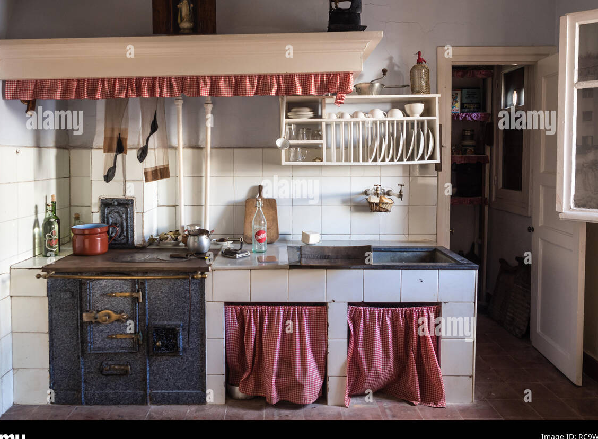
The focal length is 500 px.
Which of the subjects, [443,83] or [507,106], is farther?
[507,106]

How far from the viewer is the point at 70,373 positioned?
9.41ft

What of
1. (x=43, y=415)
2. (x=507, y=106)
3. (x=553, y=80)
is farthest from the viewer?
(x=507, y=106)

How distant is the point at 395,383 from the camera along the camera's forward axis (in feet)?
9.77

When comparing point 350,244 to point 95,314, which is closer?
point 95,314

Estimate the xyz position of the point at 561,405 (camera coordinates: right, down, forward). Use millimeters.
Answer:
(1504, 1069, 2910)

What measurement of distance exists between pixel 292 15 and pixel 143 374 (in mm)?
2533

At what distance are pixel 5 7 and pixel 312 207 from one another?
2312 millimetres

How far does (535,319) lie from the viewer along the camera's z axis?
3.71m

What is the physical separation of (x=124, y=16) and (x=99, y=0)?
0.20 meters

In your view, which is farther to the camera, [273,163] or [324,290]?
[273,163]

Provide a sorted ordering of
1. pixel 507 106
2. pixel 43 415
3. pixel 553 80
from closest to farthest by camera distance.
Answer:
pixel 43 415 < pixel 553 80 < pixel 507 106

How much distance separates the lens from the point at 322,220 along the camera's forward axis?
3666 millimetres

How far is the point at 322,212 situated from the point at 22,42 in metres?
2.16

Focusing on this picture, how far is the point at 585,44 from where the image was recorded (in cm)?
301

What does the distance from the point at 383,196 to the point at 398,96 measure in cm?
69

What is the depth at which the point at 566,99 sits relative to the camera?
2924mm

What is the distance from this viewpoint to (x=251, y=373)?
293 cm

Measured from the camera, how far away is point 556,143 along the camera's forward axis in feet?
10.9

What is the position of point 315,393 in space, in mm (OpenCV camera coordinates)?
(95, 996, 2876)

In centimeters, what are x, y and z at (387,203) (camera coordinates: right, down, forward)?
(62, -12, 351)

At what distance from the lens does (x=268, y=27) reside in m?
3.46

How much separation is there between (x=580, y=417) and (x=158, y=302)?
95.1 inches
